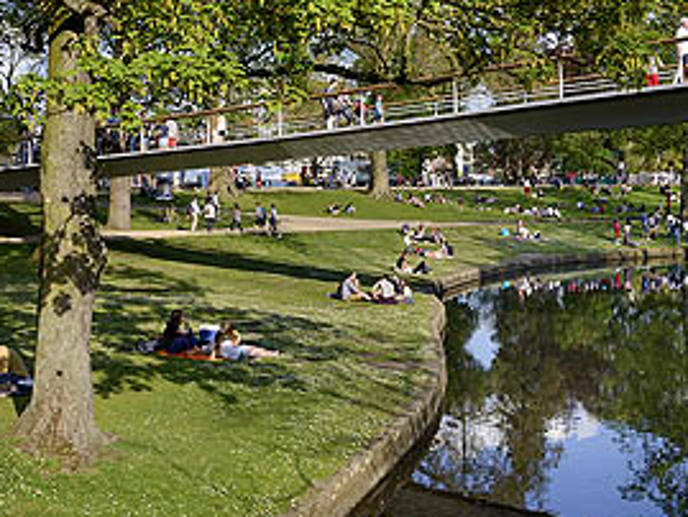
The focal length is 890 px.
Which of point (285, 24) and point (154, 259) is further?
point (154, 259)

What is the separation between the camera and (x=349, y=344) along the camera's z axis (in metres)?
21.1

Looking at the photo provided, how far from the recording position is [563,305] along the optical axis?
106 feet

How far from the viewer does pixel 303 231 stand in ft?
142

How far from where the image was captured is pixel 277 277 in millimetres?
31819

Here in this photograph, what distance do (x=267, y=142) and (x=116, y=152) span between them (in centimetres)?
573

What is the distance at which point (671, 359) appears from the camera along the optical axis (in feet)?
73.9

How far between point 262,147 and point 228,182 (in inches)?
1057

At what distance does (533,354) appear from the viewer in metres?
23.9

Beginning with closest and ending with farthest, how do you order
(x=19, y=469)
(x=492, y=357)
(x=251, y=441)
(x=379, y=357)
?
1. (x=19, y=469)
2. (x=251, y=441)
3. (x=379, y=357)
4. (x=492, y=357)

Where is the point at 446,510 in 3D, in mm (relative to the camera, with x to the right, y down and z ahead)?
(1547, 3729, 13380)

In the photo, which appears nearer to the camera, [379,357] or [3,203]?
[379,357]

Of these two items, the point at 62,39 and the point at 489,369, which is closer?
the point at 62,39

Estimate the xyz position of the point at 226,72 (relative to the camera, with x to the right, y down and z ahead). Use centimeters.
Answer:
(-118, -191, 931)

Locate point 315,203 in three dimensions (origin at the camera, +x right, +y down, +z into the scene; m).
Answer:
(-1.69, -3.61, 58.51)

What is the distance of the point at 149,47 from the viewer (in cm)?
1099

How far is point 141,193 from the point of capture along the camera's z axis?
62908mm

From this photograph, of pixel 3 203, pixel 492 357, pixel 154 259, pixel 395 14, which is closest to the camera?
pixel 395 14

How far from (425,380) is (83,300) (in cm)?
833

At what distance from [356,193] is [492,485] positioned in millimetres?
50924

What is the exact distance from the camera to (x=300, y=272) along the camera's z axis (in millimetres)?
33655

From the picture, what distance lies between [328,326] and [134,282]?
7.77m

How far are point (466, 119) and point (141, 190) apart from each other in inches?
1695
